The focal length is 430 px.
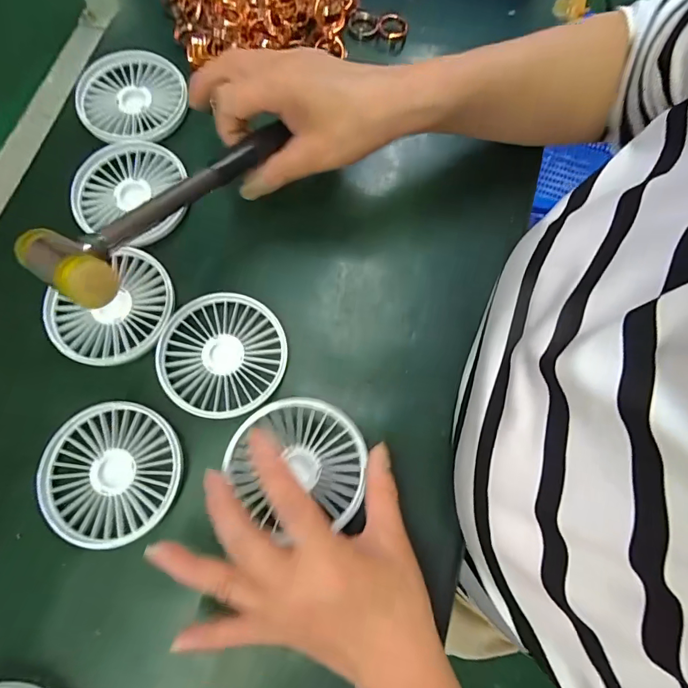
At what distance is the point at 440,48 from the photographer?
1.435 feet

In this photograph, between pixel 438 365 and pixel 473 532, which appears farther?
pixel 438 365

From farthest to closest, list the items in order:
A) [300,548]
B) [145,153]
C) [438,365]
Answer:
[145,153] → [438,365] → [300,548]

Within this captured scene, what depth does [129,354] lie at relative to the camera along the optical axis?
0.971ft

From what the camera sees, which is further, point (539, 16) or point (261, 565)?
point (539, 16)

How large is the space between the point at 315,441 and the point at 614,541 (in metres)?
0.167

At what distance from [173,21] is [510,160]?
32.0 cm

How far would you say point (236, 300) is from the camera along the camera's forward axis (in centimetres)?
31.7

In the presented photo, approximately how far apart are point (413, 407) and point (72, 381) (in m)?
0.252

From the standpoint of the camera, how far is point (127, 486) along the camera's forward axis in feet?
0.914

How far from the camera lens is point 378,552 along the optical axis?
23.4 centimetres

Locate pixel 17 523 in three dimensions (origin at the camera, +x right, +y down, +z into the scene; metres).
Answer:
(-0.221, 0.121, 0.289)

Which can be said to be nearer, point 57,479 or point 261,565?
point 261,565

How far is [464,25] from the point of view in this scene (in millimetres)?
426

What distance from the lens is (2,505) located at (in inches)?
11.46

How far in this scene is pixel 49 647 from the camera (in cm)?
26.6

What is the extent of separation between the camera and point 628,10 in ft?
0.955

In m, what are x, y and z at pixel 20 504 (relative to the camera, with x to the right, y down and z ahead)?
(-0.222, 0.110, 0.292)

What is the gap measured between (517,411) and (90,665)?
300 mm

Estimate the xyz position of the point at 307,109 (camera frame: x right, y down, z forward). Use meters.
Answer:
(-0.022, -0.140, 0.255)

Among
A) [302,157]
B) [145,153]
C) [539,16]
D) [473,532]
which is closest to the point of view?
[473,532]

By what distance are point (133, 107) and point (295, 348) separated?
0.814ft

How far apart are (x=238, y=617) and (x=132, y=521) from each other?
0.302 feet
